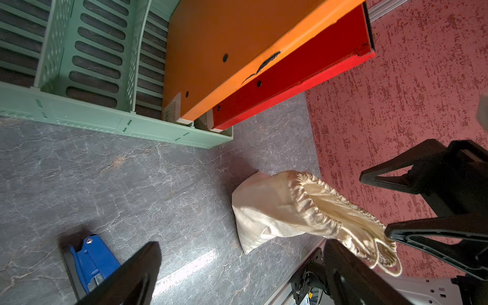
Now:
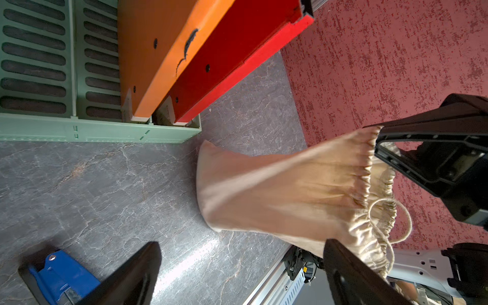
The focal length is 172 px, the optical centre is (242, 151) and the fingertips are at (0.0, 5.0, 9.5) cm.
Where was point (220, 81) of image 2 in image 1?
[271, 97]
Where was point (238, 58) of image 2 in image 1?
[295, 78]
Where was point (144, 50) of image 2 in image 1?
[207, 62]
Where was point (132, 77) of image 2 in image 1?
[185, 84]
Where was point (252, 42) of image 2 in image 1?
[314, 67]
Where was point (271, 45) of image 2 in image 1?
[332, 72]
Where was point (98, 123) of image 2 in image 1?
[151, 120]
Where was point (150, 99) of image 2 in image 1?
[203, 104]
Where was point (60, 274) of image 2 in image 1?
[93, 259]
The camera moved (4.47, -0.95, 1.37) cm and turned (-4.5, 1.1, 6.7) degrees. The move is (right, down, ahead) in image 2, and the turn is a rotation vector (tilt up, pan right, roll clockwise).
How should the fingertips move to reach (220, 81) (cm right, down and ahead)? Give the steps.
In image 1: (271, 97)
Lens distortion: small
With the camera's turn undone = (271, 97) rotated by (4.5, -1.1, -6.7) degrees = (261, 79)
Parallax in x = 261 - 220 = 41 px
Pixels from centre = 261 - 242 = 19 px
Depth = (focal length · move right - pixels from centre · move ahead) / parallax = (172 · 4.47 - 19 · 1.37) / 41 = (768.84 - 26.03) / 41 = 742.81 / 41 = 18.1 cm
Right of the camera ≈ -2.3 cm
Down from the camera ≈ -6.9 cm
From the fingertips = (right, down, depth) - fingertips = (-2.3, -6.9, 18.1) - (0.0, 5.0, 9.5) = (-2.3, -11.9, 8.6) cm
Would closing now pinch that exact spot? no
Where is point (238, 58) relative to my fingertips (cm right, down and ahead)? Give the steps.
In image 1: (295, 78)
Lens distortion: small
With the camera's turn undone = (295, 78) rotated by (4.5, -1.1, -6.7) degrees = (283, 56)
Parallax in x = 283 - 238 = 45 px
Pixels from centre = 283 - 242 = 41 px
Depth = (focal length · move right - pixels from centre · move ahead) / parallax = (172 · 4.47 - 41 · 1.37) / 45 = (768.84 - 56.17) / 45 = 712.67 / 45 = 15.8 cm
Right of the camera ≈ -0.4 cm
Down from the camera ≈ -8.0 cm
From the fingertips = (right, down, depth) - fingertips = (-0.4, -8.0, 15.8) - (0.0, 5.0, 9.5) = (-0.4, -13.0, 6.3) cm
Would closing now pinch that exact spot? no
